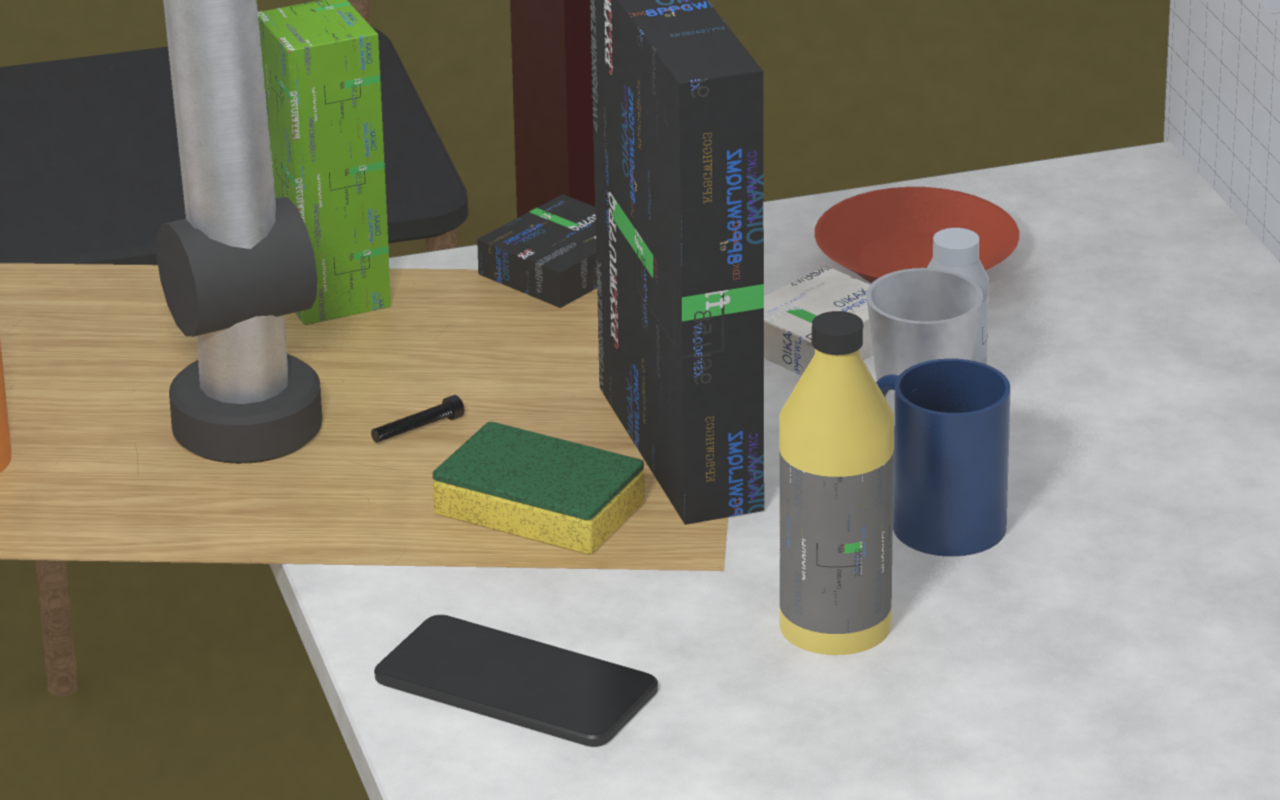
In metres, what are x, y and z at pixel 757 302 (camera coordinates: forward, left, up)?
(2.760, -0.072, 0.060)

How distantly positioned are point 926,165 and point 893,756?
102.22 inches

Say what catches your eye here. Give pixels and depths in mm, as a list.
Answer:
- box [330,147]: 3001 mm

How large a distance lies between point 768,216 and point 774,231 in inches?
0.92

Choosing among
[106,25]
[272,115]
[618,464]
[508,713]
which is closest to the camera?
[508,713]

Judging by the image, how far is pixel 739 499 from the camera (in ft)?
9.270

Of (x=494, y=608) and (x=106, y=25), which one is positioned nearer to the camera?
(x=494, y=608)

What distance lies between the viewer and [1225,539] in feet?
9.186

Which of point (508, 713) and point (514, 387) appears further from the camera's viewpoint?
point (514, 387)

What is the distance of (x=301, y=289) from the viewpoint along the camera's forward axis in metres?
2.864

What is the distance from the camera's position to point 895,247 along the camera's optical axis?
123.47 inches

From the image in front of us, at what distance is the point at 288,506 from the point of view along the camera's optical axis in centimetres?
285.0

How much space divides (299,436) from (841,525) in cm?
42.7

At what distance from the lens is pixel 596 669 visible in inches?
105.02

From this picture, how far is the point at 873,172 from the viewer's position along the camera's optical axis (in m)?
5.131

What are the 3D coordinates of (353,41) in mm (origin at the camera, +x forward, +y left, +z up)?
(2971, 189, 237)

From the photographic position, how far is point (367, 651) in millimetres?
2704

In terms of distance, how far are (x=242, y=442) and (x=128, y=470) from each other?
76mm
